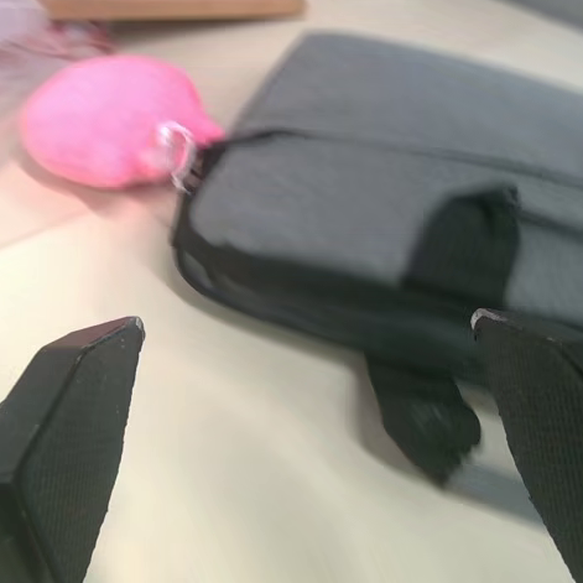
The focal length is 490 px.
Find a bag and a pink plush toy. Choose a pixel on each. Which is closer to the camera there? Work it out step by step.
Bag: pixel (395, 190), depth: about 23.1 cm
Pink plush toy: pixel (118, 121), depth: about 25.7 cm
Depths: 23.1 < 25.7
Answer: bag
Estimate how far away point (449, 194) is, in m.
0.229
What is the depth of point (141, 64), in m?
0.275
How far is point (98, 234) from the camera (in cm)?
24.8
